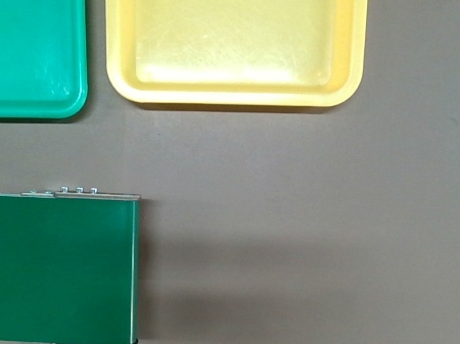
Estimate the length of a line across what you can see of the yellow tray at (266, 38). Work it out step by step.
Real span ≈ 26.4 cm
Opposite edges: (107, 38), (364, 38)
Apparent span = 364 - 107 = 257 px
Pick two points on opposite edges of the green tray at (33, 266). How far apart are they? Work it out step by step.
Real span ≈ 14.7 cm
Opposite edges: (6, 339), (9, 195)
Apparent span = sqrt((9 - 6)^2 + (339 - 195)^2) = 144 px
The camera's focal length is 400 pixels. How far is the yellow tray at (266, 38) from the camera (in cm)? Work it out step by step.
Depth = focal length * real span / apparent span = 400 * 26.4 / 257 = 41.1 cm
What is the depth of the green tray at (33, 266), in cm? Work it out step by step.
Depth = focal length * real span / apparent span = 400 * 14.7 / 144 = 40.8 cm
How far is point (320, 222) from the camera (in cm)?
45.4
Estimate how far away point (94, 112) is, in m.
0.44
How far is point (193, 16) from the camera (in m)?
0.42
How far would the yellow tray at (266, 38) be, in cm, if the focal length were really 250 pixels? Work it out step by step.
Depth = focal length * real span / apparent span = 250 * 26.4 / 257 = 25.7 cm
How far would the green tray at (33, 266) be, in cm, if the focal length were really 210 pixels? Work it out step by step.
Depth = focal length * real span / apparent span = 210 * 14.7 / 144 = 21.4 cm
